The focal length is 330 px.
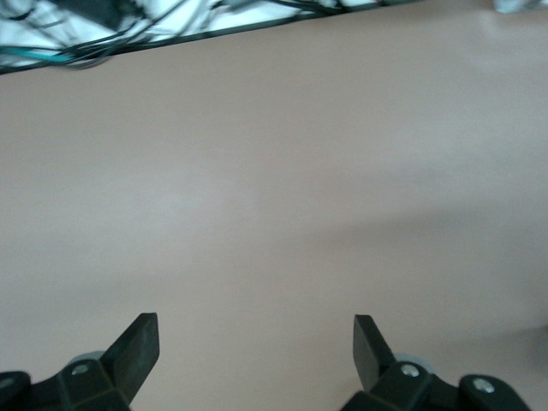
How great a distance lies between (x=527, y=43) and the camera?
466 mm

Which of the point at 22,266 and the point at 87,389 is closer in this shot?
the point at 87,389

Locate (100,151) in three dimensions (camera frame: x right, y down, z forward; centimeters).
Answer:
(-26.3, -8.5, 49.3)

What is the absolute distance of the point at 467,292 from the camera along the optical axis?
48.9cm

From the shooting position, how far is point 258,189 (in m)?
0.489

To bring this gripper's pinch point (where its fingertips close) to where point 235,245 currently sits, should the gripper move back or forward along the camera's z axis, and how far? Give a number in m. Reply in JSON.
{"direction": "forward", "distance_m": 0.331}

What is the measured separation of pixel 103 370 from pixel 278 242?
39.2 cm

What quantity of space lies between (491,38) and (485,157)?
0.168 metres

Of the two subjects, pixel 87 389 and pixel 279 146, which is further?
pixel 279 146

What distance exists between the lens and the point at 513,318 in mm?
489

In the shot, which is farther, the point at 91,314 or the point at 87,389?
the point at 91,314

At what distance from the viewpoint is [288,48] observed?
47.6 cm

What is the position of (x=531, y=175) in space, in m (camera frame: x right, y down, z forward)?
(0.369, -0.048, 0.477)

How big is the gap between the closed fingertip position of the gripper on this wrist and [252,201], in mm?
335

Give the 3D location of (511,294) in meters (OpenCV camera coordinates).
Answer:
(0.348, 0.126, 0.487)

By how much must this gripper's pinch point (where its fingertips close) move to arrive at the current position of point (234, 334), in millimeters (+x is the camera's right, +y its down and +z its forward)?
(-54, 128, 339)

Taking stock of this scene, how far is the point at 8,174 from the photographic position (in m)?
0.498

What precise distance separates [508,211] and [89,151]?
2.051 ft

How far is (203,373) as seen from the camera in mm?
508

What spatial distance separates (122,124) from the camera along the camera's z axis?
0.489 m

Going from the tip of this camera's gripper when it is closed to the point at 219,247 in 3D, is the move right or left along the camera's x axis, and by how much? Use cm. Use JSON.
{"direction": "left", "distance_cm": 7.5}

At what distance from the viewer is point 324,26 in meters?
0.473

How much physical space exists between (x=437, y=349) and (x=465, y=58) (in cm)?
42.8

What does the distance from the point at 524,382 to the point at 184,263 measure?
54.0cm

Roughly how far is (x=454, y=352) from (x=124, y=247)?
1.710ft
